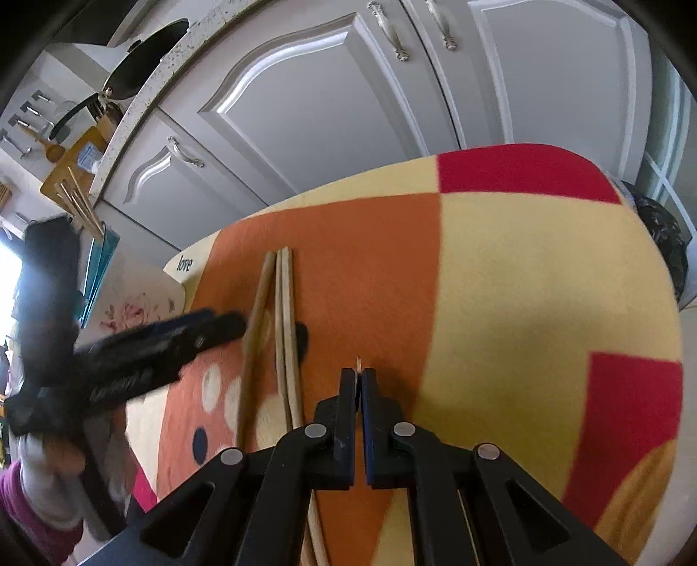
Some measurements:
Question: Checking: how far is point (484, 167) from my camera right now in millimetres? Roughly is fine. Just the number.
Answer: 152

Question: So how far away from us is point (506, 343) in this picture in millimetres? Roughly is fine. Just the number.
Answer: 112

Question: For point (161, 161) and point (182, 421), how much farther from the camera is the first in millimetres? Roughly is fine. Just the number.
Answer: 222

Question: closest to cam between point (493, 286) and point (504, 424)?
Answer: point (504, 424)

Question: Length of the straight line joining point (493, 286) and point (161, 161) in millimetres? Roughly is fine. Just the number.
Answer: 671

Question: distance camera point (507, 325)
Measure in millimetres. Roughly is fine. Just the number.
Answer: 114

Question: I need the actual distance from point (182, 421) to point (507, 325), not the on-screen one. Measure in millimetres. Roughly is fine. Just the number.
Answer: 275

